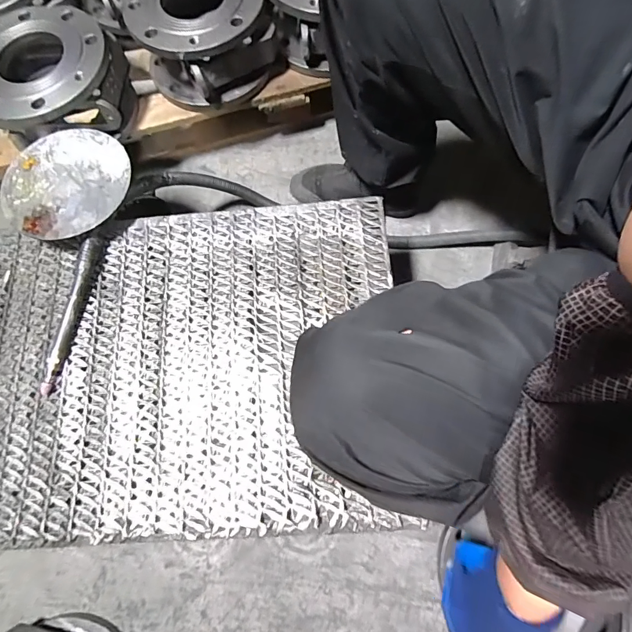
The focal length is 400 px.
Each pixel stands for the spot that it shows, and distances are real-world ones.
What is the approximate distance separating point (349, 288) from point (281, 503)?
0.838 feet

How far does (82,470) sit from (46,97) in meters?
0.498

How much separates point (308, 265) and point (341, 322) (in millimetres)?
230

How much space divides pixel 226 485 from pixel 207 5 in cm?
76.9

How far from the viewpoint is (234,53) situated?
60.3cm

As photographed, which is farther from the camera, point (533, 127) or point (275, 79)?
point (275, 79)

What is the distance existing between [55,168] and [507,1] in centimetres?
53.6

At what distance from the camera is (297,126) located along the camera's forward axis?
81.3cm

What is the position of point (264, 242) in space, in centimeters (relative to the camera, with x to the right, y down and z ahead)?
(-6.9, -9.7, 52.1)

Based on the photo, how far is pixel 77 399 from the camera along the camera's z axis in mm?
473

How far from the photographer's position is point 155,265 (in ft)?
1.698

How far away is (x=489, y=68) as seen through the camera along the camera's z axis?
346 mm

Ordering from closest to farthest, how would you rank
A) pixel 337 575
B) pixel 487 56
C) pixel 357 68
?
pixel 487 56 → pixel 357 68 → pixel 337 575

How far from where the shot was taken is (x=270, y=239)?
1.712ft

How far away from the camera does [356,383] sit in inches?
10.11

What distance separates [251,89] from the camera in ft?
2.178

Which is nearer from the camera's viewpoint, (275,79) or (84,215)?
(84,215)

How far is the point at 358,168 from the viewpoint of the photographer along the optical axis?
61.7 cm

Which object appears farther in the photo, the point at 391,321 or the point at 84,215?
the point at 84,215

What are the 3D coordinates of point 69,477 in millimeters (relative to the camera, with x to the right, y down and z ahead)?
(-274, 180, 448)

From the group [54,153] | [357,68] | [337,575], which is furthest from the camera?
[337,575]

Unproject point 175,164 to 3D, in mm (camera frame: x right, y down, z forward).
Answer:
(-287, -311, 796)

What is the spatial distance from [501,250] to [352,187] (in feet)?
0.926
